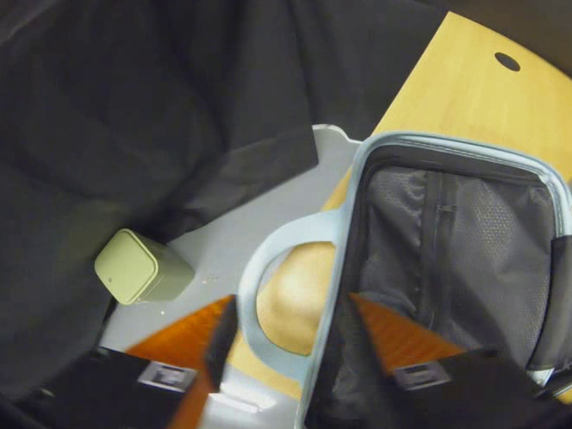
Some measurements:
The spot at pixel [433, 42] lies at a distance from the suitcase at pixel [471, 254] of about 381 millimetres.
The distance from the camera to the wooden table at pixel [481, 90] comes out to 276 millimetres.
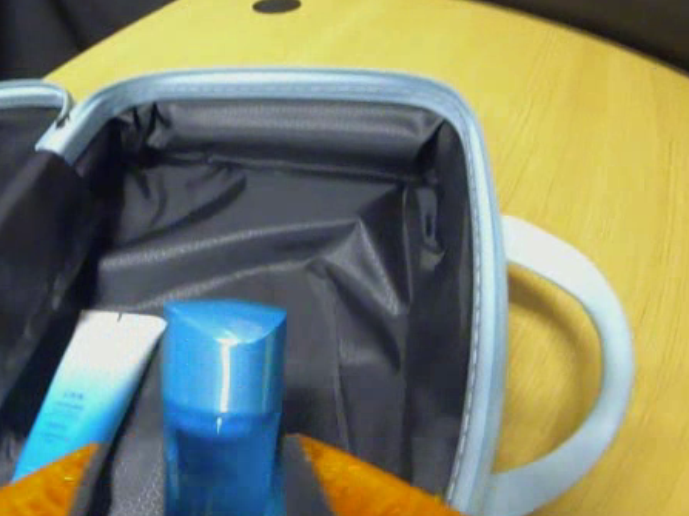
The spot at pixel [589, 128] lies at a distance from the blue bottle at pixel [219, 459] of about 416 millimetres.
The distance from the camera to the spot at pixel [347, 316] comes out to 270 millimetres.
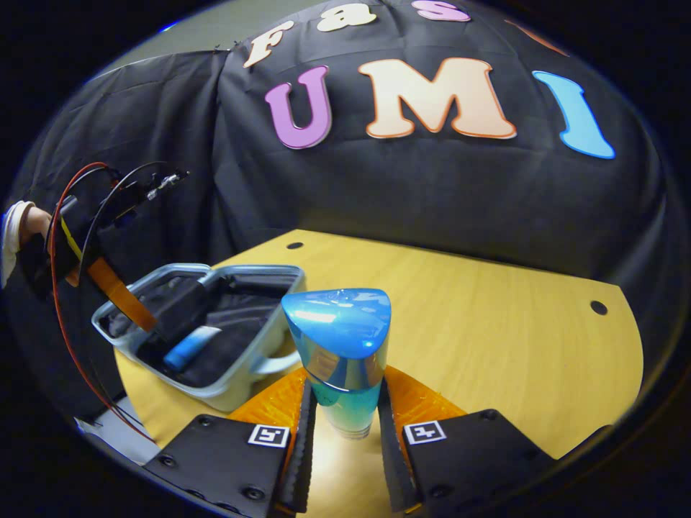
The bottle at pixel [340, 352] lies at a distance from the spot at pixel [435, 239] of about 605 millimetres.
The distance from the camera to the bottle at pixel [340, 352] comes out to 73 millimetres.
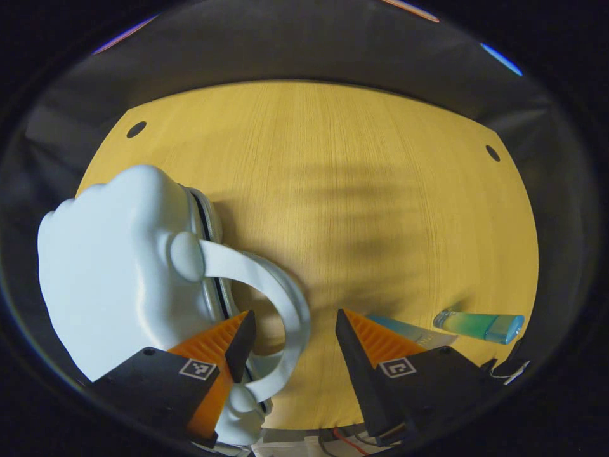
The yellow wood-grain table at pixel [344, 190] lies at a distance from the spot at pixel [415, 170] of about 119 millimetres.
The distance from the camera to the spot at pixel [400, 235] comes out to 216 millimetres.
